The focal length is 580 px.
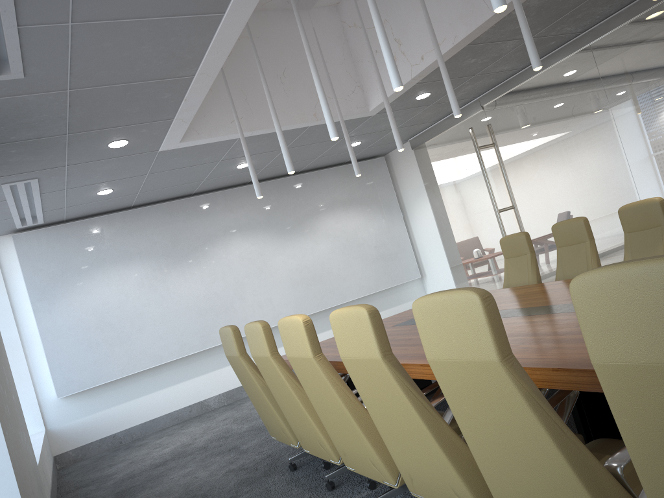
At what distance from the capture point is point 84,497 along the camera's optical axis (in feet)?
20.8

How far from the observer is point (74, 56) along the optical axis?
392cm

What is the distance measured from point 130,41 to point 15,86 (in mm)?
918

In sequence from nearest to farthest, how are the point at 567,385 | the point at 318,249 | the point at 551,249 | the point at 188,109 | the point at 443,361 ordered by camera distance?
the point at 443,361 < the point at 567,385 < the point at 188,109 < the point at 551,249 < the point at 318,249

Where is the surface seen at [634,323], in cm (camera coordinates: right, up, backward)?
(76, -19, -145)

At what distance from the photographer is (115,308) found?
28.8 feet

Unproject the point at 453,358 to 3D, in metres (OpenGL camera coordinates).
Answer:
(0.46, -0.41, -2.16)

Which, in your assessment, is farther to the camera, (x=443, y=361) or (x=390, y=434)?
(x=390, y=434)

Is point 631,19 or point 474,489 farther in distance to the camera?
point 631,19

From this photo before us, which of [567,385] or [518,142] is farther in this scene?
[518,142]

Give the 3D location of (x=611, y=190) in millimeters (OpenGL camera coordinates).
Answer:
(3547, 744, -7290)

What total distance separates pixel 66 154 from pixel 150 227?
11.3ft

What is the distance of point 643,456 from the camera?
1618mm

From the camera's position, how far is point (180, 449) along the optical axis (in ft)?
23.7

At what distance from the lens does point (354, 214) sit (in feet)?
35.4

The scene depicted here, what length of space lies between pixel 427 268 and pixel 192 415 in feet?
16.7

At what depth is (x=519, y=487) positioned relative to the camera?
2.24m

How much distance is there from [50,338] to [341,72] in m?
5.60

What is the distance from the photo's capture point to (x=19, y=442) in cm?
466

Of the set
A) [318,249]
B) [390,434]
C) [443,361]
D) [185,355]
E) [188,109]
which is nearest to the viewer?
[443,361]

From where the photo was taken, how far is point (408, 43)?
21.9 ft

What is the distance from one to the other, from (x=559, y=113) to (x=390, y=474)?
19.6ft

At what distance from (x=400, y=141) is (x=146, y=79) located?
8.98ft
